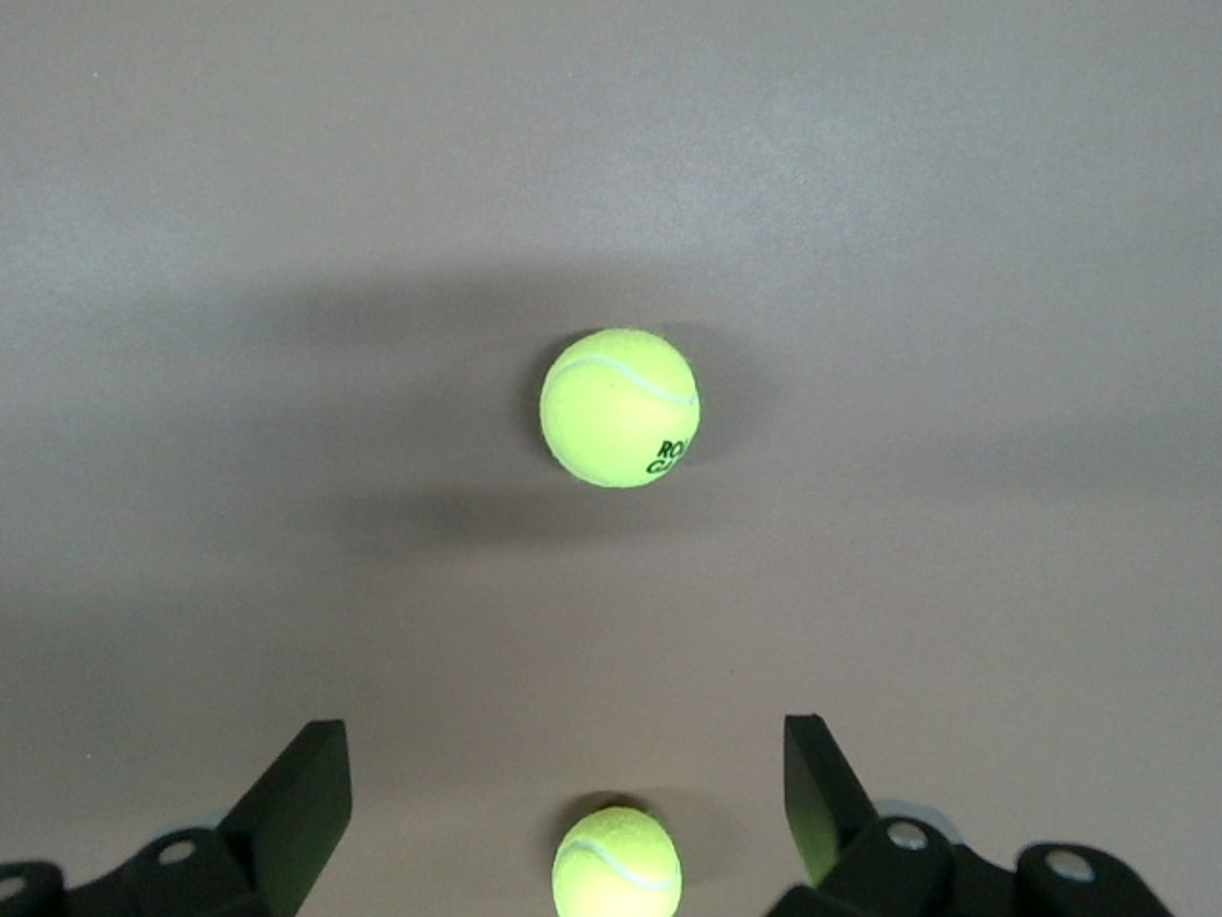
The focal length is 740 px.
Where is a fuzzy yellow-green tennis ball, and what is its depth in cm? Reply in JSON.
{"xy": [617, 402], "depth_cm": 29.7}
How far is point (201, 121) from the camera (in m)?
0.32
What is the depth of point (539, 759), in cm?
40.4
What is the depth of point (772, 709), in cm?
39.7
